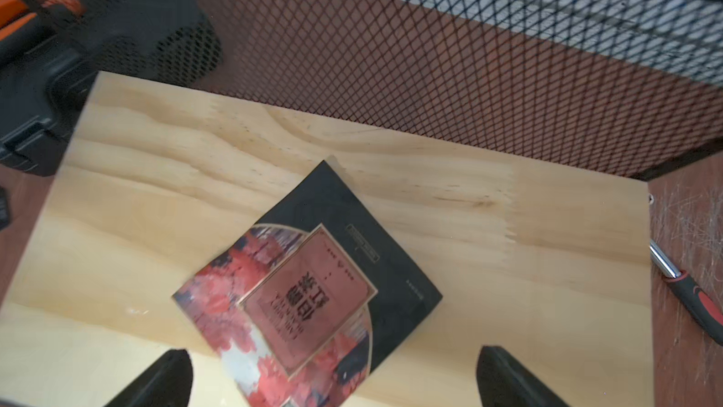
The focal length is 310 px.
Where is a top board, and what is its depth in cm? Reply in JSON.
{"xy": [481, 232], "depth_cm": 14.3}
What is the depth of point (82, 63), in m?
0.29
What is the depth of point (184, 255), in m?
0.14
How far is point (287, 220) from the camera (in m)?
0.14
